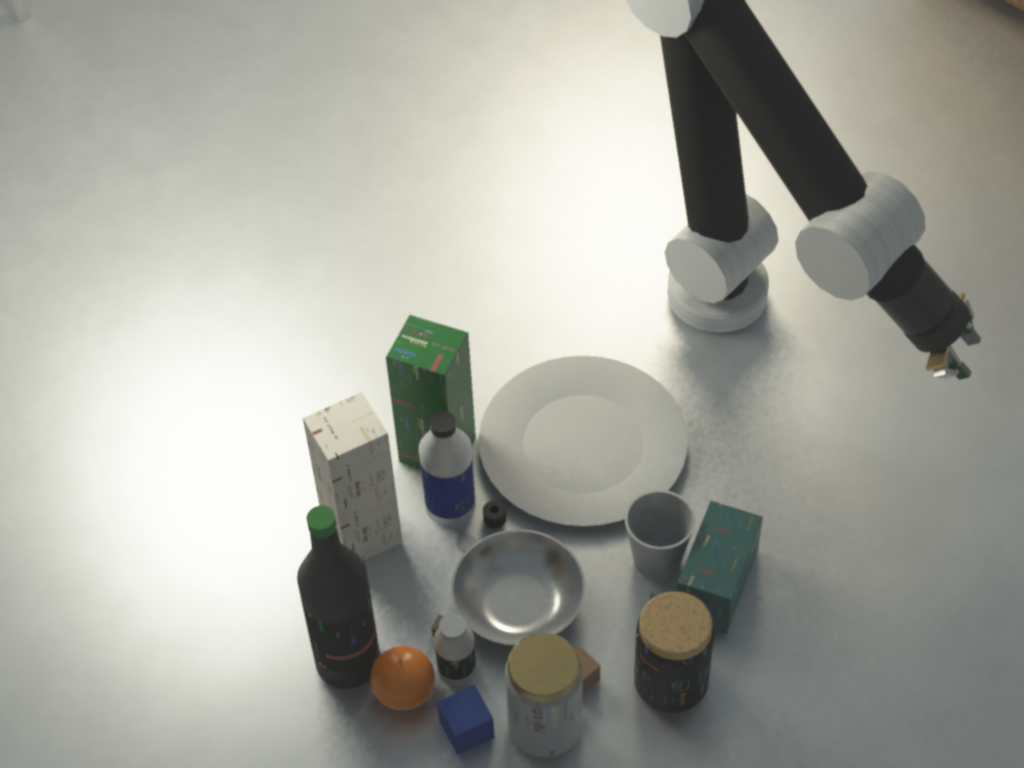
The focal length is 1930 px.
How far away from the viewer does the box at [355, 474] sit? (in meters) Round it. Reply in plain English.
The distance between the lens and the box at [355, 474] is 2.2m.

What depth does the camera see the jar at [673, 652] at? (in meters) Round it. Reply in plain English.
The scene depth at the jar at [673, 652] is 2.1m.

Depth reading at the spot at [141, 596]? (in meters) Round it. Reply in plain English.
In this image, the depth of the spot at [141, 596] is roughly 2.3m.

Guess how far the cup at [659, 532] is from the lens. (in meters) Round it. Reply in plain English.
From the viewpoint of this photo, the cup at [659, 532] is 2.3m away.

Camera distance of the bowl at [517, 586]? (in meters) Round it. Reply in plain English.
The bowl at [517, 586] is at a depth of 2.3m.

Please compare the spot at [375, 512] and the spot at [953, 49] and say which is nearer to the camera. Reply in plain English.
Measured from the camera, the closer of the spot at [375, 512] and the spot at [953, 49] is the spot at [375, 512].

